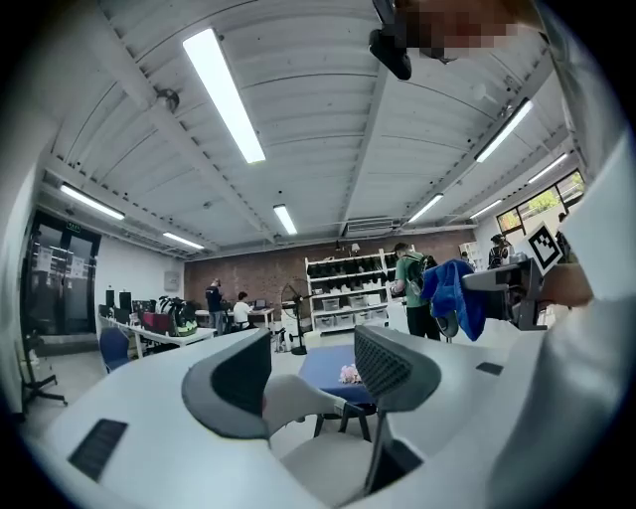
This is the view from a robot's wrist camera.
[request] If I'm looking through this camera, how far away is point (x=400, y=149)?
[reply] About 1.73 meters
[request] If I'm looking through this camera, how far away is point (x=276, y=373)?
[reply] About 1.92 meters
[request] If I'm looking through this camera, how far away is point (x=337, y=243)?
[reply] About 4.08 meters
